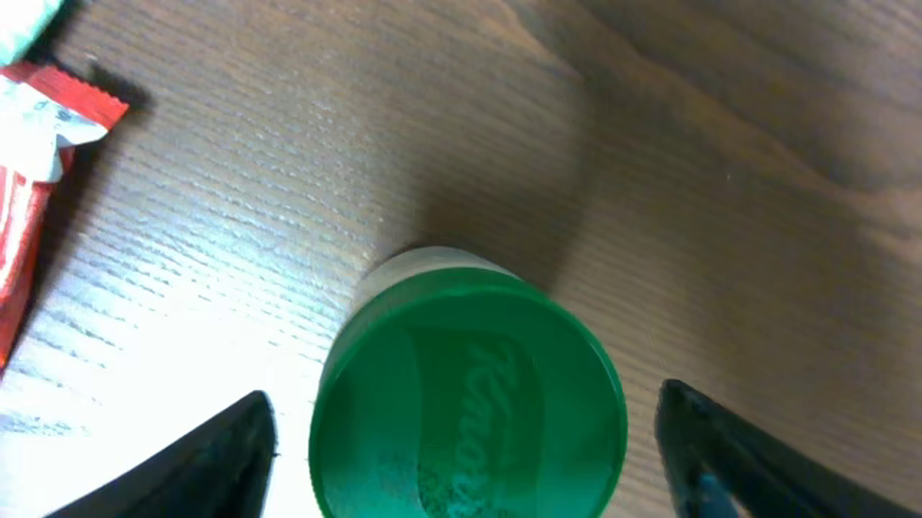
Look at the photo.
Fingertips: closer than 20 cm to the red packet located at (59, 114)? True or false?
Answer:
True
